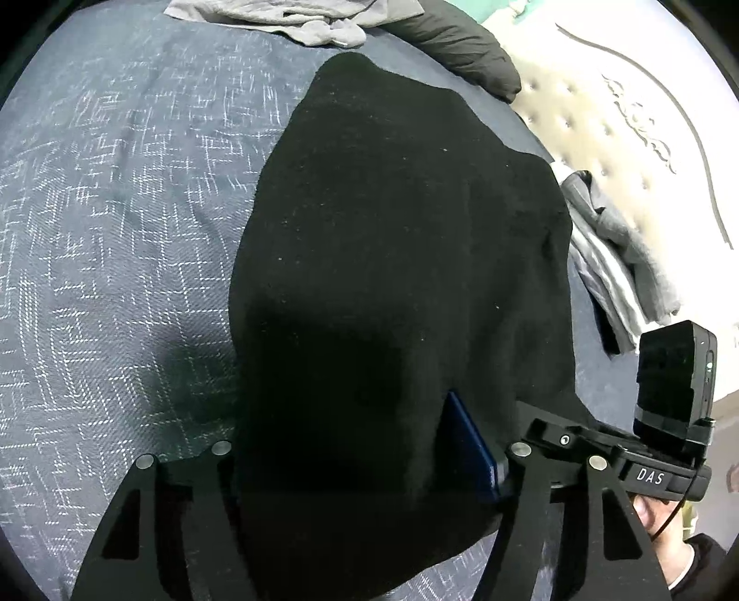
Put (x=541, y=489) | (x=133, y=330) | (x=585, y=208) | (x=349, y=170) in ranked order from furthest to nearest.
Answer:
(x=585, y=208), (x=349, y=170), (x=133, y=330), (x=541, y=489)

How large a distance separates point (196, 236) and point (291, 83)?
16.6 cm

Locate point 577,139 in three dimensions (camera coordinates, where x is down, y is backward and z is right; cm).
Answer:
(-56.1, -61.4, 67.4)

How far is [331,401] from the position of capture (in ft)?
0.240

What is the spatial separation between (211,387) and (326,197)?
3.01 inches

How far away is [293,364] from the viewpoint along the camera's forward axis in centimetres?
7.4

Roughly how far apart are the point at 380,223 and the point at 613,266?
452mm

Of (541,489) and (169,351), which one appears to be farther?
(169,351)

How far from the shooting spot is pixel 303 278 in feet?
0.267

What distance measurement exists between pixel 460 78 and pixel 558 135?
1.306 feet

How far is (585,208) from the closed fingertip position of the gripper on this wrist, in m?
0.497

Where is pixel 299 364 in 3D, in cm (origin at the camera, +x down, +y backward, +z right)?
(1.5, -7.4, -2.0)

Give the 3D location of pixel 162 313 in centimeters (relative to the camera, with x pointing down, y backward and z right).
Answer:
(0.1, -7.9, -7.4)

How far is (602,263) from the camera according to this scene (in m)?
0.345

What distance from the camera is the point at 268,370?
0.072m

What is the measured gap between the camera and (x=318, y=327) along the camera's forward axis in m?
0.078

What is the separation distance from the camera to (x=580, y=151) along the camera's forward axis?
620mm

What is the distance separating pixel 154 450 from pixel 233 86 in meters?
0.210

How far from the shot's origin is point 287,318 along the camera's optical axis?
0.253ft

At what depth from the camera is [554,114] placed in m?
0.652

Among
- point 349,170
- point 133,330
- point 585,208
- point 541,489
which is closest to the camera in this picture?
point 541,489

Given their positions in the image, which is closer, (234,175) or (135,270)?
(135,270)

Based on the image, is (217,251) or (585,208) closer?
(217,251)

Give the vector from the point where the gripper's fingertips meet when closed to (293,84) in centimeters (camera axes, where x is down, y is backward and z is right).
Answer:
(-21.4, -3.4, -6.3)

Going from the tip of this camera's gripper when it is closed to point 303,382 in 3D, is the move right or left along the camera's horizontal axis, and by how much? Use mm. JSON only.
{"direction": "left", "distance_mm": 18}

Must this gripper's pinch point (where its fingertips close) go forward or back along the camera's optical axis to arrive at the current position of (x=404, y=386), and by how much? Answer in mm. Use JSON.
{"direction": "back", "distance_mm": 50}

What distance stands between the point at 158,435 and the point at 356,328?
7.6cm
